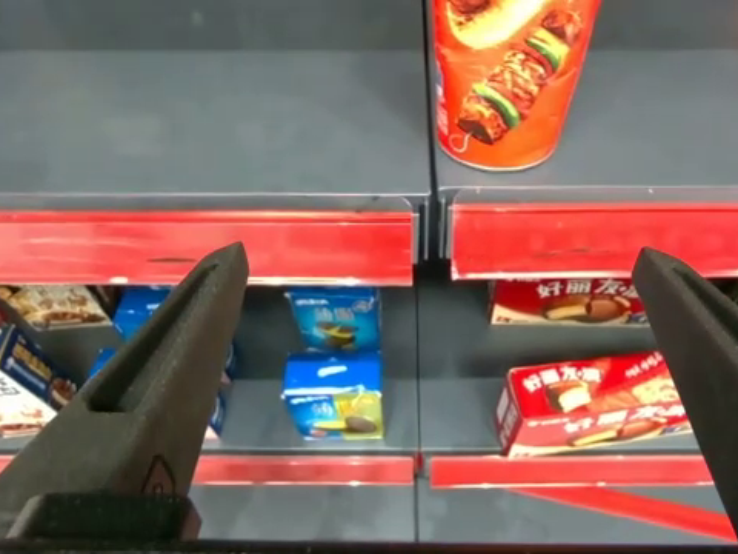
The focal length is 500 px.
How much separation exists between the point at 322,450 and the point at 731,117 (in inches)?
19.00

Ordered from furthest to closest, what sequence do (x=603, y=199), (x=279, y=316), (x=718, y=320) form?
(x=279, y=316)
(x=603, y=199)
(x=718, y=320)

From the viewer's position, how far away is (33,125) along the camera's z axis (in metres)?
0.293

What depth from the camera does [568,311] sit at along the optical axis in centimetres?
61.1

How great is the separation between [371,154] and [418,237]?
0.050m

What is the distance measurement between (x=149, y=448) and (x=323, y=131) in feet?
0.722

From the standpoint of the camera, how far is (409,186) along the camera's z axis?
0.241m

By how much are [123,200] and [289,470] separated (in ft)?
1.341

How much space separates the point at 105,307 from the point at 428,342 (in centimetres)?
40.0

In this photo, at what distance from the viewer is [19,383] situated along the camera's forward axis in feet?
1.648

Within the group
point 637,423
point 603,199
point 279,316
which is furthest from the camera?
point 279,316

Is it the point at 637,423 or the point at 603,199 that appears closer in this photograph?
the point at 603,199

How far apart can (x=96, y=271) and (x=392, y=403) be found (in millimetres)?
404

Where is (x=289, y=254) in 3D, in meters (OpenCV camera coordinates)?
(-0.039, -0.011, 0.252)

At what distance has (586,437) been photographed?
0.499 metres

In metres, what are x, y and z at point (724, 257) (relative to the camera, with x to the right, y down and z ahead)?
(0.175, -0.009, 0.231)

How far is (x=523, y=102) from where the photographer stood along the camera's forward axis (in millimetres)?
209

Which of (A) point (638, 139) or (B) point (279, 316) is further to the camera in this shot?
(B) point (279, 316)

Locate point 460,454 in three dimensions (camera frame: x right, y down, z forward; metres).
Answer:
(0.103, 0.199, 0.554)

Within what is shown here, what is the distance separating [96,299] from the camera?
24.38 inches

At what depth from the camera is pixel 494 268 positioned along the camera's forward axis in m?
0.245

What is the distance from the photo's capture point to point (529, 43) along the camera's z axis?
0.622 feet

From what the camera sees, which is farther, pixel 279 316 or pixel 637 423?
pixel 279 316
